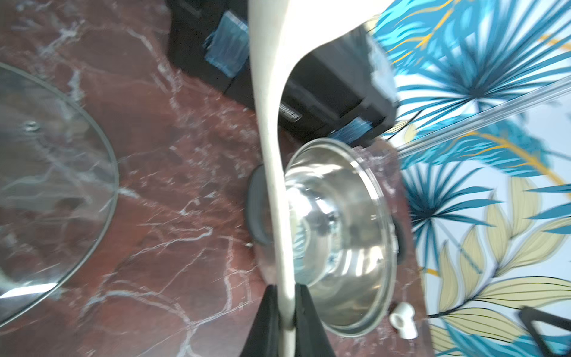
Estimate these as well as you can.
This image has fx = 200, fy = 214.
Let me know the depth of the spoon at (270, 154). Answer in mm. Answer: 67
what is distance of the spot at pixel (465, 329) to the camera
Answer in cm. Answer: 60.3
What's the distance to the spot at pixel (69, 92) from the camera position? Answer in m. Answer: 0.236
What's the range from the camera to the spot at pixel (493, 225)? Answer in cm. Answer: 60.7
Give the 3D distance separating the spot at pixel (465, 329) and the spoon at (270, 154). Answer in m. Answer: 0.873
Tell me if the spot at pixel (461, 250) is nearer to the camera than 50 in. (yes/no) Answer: Yes.
